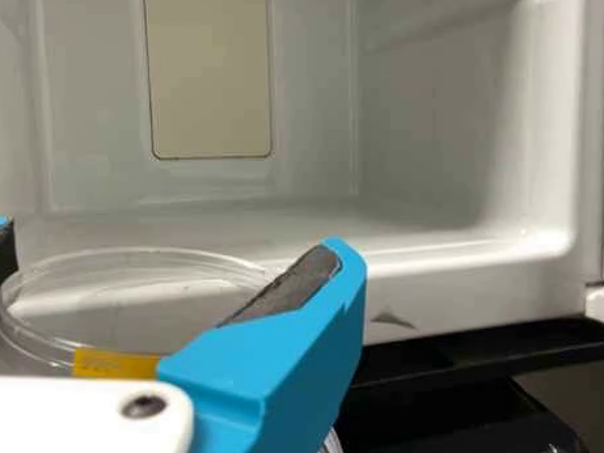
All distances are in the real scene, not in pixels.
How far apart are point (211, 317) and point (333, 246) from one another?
4.83 inches

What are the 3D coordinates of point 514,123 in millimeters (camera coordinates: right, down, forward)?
(118, -57, 321)

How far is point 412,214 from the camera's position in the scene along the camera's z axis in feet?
1.44

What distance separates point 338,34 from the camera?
20.07 inches

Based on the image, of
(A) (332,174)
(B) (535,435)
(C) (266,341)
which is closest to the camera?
(C) (266,341)

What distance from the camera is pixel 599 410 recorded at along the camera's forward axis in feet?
1.19

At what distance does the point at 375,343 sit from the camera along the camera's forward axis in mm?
264

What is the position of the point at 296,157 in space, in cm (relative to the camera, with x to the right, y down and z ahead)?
(-0.5, -6.1, 52.2)

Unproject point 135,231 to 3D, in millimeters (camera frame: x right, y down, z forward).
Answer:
(-112, 3, 403)

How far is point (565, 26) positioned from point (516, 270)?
12.1cm

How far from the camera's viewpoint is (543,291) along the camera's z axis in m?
0.29

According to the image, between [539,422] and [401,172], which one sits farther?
[401,172]

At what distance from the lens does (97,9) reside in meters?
0.46

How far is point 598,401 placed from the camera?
0.36 m

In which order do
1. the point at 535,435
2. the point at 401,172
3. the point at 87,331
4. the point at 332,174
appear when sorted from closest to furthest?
the point at 87,331 < the point at 535,435 < the point at 401,172 < the point at 332,174

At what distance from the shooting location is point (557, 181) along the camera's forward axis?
29.0 cm

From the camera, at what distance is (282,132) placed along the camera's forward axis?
516 mm

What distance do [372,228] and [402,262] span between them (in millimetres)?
112

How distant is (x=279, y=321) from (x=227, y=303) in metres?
0.15

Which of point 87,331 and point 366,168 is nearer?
point 87,331

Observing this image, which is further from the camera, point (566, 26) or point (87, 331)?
point (566, 26)

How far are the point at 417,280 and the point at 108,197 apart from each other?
0.30 m

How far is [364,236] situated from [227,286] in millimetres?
131
